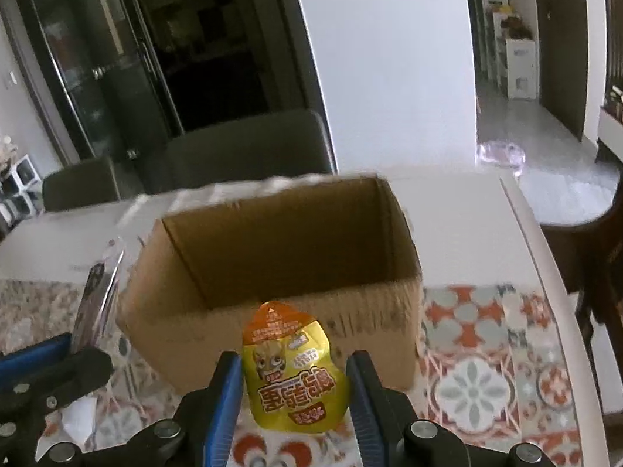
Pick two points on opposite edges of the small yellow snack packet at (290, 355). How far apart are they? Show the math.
Actual size ≈ 4.4 cm
Opposite edges: (280, 303), (307, 432)
Size in the image = sqrt((307 - 280)^2 + (432 - 303)^2) = 132 px
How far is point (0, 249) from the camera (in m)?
0.882
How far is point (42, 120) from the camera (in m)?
1.568
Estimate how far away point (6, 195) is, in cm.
172.6
